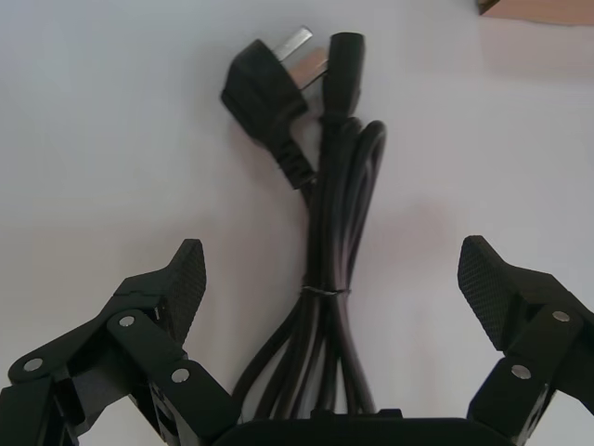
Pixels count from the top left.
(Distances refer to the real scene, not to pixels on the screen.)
The Euclidean distance from the point at column 145, row 333 to the point at column 507, row 72 measures 0.20 m.
Of the point at column 239, row 368 and the point at column 73, row 406, the one in front from the camera's view is the point at column 73, row 406.
The distance separating the point at column 107, row 297 and the point at column 474, row 41 is roughly 0.20 m.
A straight line from the point at column 524, row 213 to the point at column 73, row 406 would be 0.19 m long.
Between the point at column 145, row 333 and the point at column 507, row 72, the one lying at greater depth is the point at column 507, row 72.
